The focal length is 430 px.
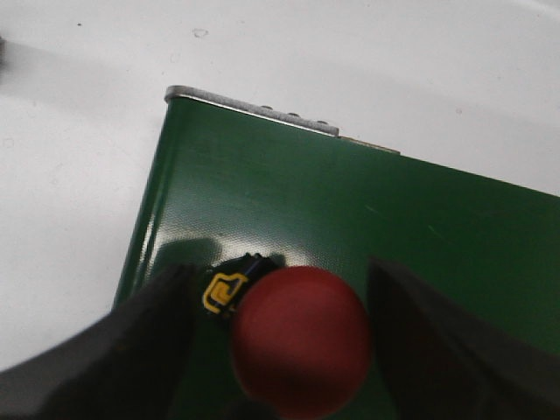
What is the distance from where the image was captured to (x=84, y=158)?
0.810ft

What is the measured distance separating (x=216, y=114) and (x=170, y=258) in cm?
6.7

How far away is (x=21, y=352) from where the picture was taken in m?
0.227

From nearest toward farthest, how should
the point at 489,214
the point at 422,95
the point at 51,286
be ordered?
the point at 489,214, the point at 51,286, the point at 422,95

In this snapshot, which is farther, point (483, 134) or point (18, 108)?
point (483, 134)

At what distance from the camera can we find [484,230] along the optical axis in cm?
21.1

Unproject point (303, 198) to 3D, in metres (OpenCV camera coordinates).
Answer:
(0.010, 0.004, 0.196)

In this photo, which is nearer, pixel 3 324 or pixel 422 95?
pixel 3 324

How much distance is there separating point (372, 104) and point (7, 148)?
22.1 centimetres

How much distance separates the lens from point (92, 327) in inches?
3.30

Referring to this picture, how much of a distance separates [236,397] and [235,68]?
18.9cm

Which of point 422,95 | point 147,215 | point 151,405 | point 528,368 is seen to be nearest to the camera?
point 528,368

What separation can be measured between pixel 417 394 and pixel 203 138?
135 mm

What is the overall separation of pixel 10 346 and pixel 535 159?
1.137ft

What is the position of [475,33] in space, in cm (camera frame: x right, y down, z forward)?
(14.1, -11.4, 31.4)

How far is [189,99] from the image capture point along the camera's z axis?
7.57 inches

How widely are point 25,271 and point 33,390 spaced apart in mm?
198

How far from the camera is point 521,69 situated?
316 millimetres

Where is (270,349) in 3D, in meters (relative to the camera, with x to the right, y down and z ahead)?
(-0.002, 0.039, 0.107)

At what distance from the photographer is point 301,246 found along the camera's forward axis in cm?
19.3

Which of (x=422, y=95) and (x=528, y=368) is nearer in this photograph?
(x=528, y=368)

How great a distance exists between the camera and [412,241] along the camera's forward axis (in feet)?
0.667

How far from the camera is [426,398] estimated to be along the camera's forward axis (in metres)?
0.089
